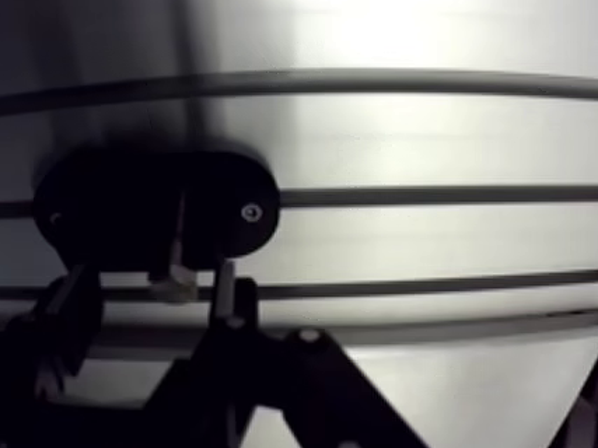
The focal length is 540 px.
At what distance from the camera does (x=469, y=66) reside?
0.19 meters

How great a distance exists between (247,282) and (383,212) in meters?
0.08

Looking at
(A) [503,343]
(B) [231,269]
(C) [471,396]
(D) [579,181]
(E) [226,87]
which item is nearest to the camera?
(B) [231,269]

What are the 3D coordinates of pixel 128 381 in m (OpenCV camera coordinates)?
(-0.088, 0.083, 0.262)

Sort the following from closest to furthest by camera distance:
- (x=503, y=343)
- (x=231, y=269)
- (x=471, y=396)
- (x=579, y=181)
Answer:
(x=231, y=269)
(x=579, y=181)
(x=503, y=343)
(x=471, y=396)

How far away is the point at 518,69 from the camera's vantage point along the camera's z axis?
0.19 metres

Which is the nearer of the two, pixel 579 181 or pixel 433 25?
pixel 433 25

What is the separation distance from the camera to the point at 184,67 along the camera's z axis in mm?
186

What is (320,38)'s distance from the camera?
18.3 cm

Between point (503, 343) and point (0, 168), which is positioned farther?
point (503, 343)

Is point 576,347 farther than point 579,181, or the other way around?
point 576,347

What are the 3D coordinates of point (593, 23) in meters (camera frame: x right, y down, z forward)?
(0.118, -0.079, 0.179)

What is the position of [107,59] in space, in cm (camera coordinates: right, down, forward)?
(-7.0, -6.1, 18.2)

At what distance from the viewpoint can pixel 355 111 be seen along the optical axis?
20.0 cm

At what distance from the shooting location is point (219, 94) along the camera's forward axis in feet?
0.64

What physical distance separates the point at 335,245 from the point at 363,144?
0.161 feet

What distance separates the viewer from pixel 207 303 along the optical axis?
25.1 cm

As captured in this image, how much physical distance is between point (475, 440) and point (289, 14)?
0.879ft

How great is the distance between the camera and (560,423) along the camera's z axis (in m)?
0.30

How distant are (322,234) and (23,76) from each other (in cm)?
14.0

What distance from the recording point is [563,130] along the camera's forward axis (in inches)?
8.10

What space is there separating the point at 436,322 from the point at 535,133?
0.353ft

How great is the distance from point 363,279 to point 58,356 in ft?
0.49
